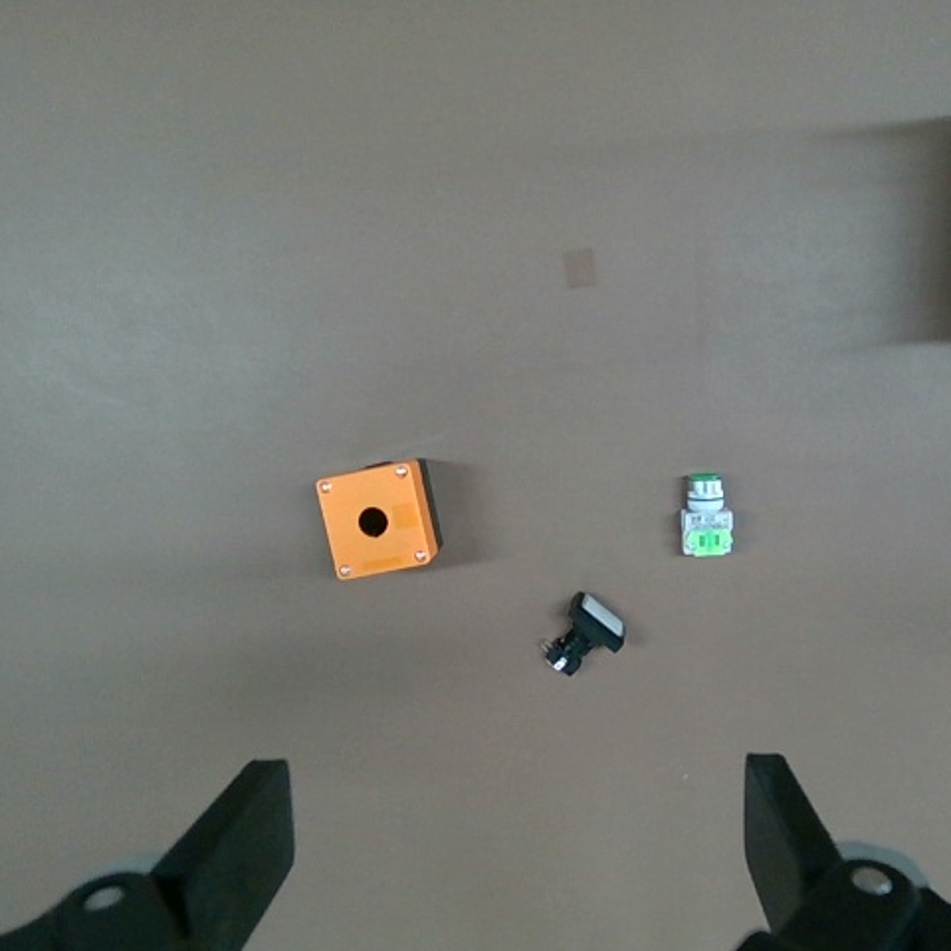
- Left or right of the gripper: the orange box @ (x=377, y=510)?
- Left
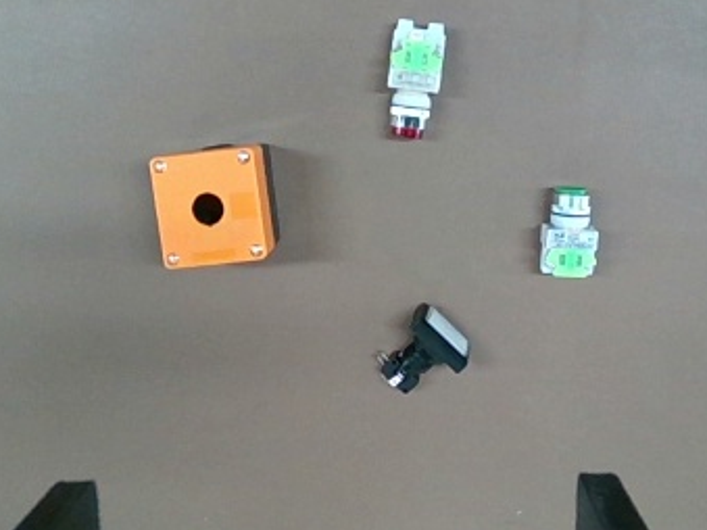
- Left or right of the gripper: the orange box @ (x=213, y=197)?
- Left
